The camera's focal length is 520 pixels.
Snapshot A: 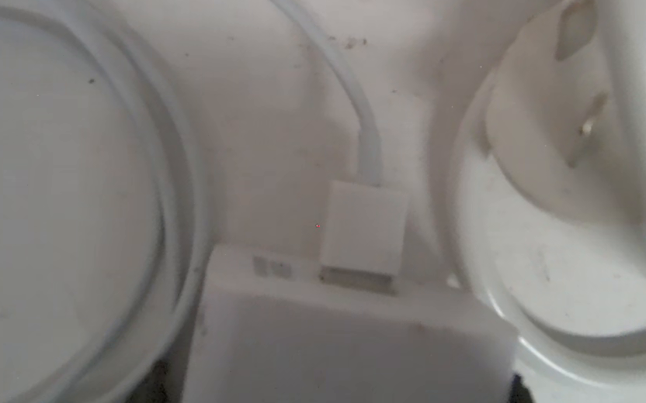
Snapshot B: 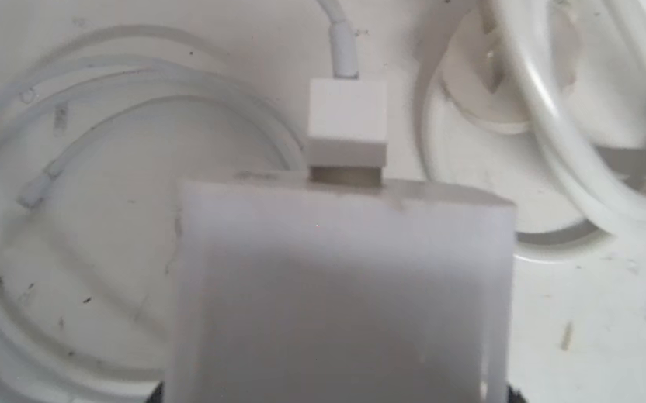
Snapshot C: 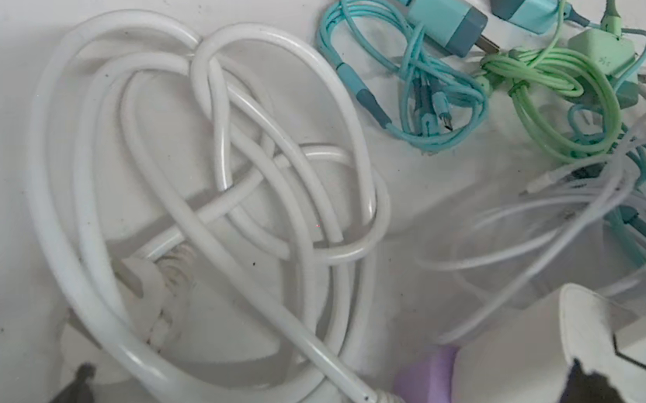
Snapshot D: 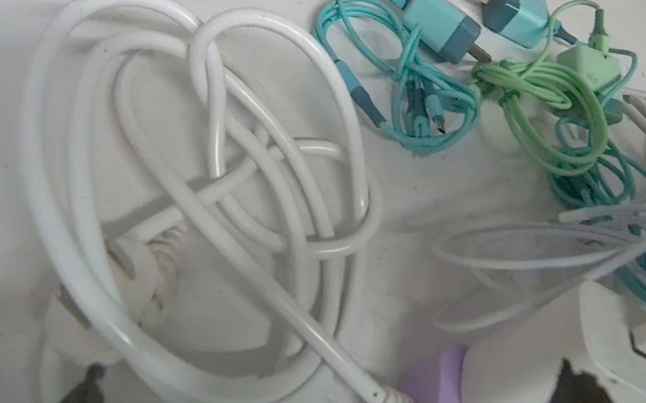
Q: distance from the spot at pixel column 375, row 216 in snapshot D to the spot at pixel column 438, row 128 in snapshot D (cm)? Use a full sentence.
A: The spot at pixel column 375, row 216 in snapshot D and the spot at pixel column 438, row 128 in snapshot D sit about 6.2 centimetres from each other.
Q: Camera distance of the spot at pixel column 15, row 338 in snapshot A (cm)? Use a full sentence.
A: The scene depth at the spot at pixel column 15, row 338 in snapshot A is 9.9 centimetres.
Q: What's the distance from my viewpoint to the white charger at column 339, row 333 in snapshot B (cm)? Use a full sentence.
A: From the lens, the white charger at column 339, row 333 in snapshot B is about 7.5 centimetres away.
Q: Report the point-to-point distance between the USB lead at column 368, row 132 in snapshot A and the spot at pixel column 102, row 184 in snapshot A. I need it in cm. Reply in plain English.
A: Straight-line distance, the USB lead at column 368, row 132 in snapshot A to the spot at pixel column 102, row 184 in snapshot A: 5.1 centimetres.
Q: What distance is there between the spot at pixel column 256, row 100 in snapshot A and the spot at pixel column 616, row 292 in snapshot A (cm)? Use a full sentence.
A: The 3D distance between the spot at pixel column 256, row 100 in snapshot A and the spot at pixel column 616, row 292 in snapshot A comes to 8.5 centimetres.
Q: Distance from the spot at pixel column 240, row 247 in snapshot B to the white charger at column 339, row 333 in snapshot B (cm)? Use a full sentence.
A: The distance separating the white charger at column 339, row 333 in snapshot B and the spot at pixel column 240, row 247 in snapshot B is roughly 1.7 centimetres.
